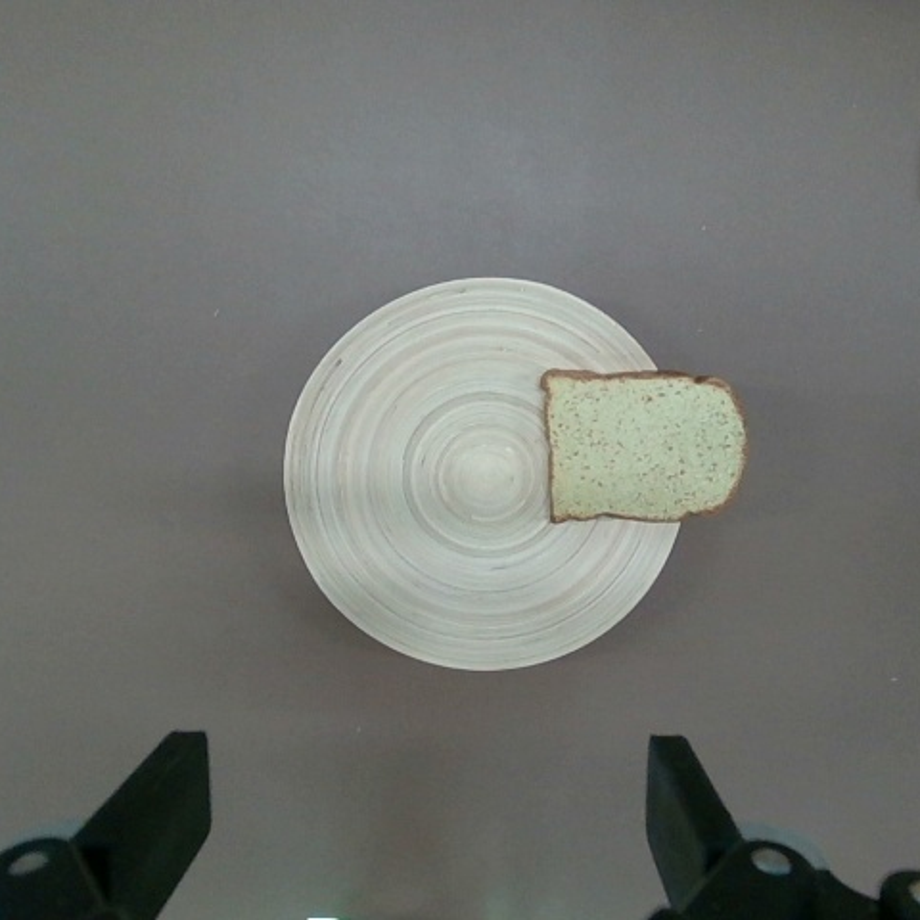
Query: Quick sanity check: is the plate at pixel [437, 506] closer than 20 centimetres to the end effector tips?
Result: No.
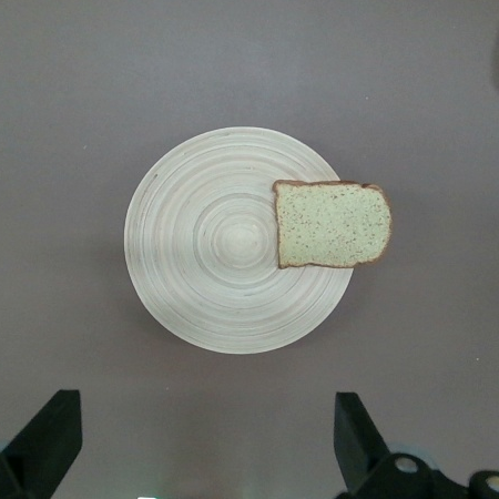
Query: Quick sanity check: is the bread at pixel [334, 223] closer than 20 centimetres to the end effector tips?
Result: No.
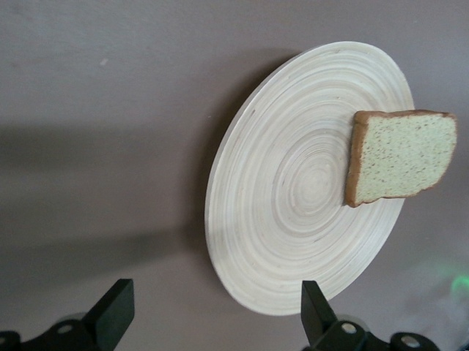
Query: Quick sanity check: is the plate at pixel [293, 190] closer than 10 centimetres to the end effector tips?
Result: No.
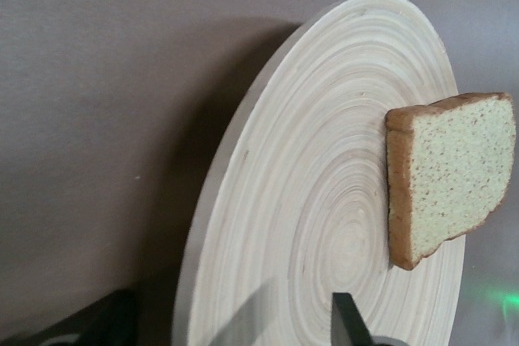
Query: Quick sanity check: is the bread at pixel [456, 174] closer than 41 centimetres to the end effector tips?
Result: Yes.
